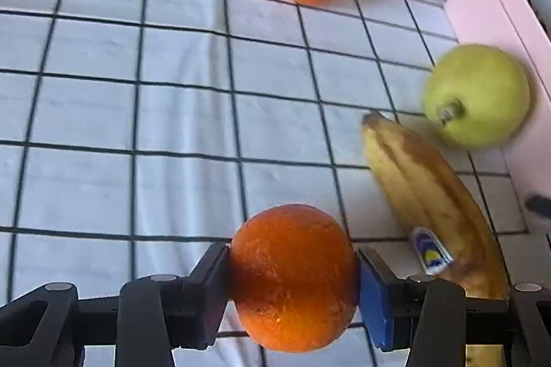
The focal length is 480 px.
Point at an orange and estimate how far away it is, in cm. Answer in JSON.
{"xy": [293, 277], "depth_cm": 13.1}
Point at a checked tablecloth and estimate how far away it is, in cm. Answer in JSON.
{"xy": [94, 102], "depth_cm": 20.3}
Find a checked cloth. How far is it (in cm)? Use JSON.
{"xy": [29, 102], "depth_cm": 19.1}
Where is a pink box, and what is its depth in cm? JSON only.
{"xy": [544, 102], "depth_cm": 25.5}
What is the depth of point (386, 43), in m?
0.305
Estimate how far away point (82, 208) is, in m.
0.176
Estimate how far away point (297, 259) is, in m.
0.134
